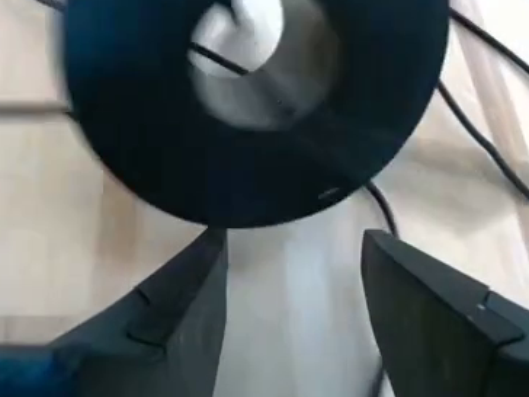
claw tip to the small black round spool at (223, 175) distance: 3.1 cm
